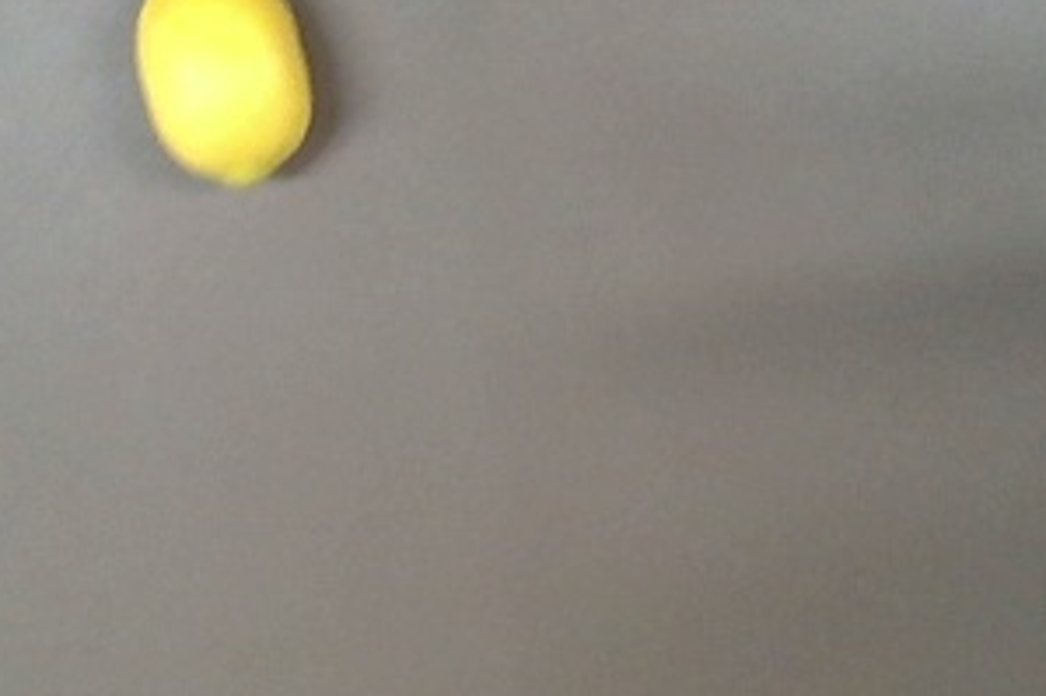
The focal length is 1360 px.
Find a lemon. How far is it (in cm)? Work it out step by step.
Location: (225, 82)
Opposite edges: (138, 68), (306, 68)
Span in pixels = 306 - 138 = 168 px
Physical span ~ 6.2 cm
Depth = focal length * physical span / span in pixels = 1360 * 6.2 / 168 = 50.2 cm
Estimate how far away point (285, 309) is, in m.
0.564
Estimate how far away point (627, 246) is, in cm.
55.7
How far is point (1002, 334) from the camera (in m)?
0.558
